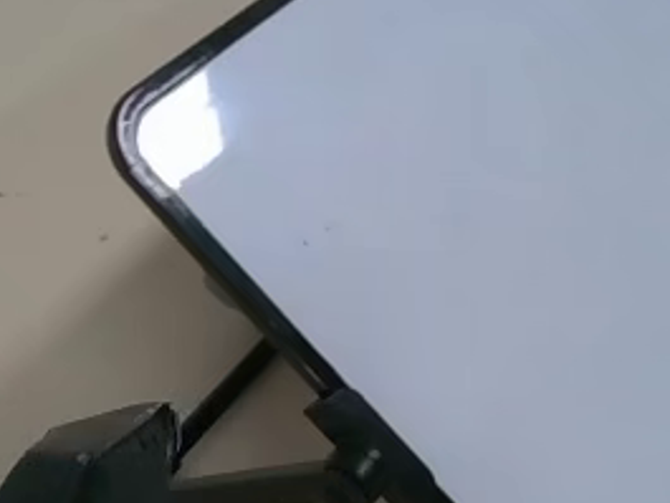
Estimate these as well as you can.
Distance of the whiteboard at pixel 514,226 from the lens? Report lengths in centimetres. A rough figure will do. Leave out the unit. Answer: 25
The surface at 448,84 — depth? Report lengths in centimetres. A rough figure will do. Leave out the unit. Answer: 25
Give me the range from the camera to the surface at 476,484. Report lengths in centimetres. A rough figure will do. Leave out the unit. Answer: 22
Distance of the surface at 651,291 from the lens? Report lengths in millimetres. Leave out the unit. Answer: 266
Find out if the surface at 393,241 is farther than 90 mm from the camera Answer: yes
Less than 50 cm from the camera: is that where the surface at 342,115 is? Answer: yes
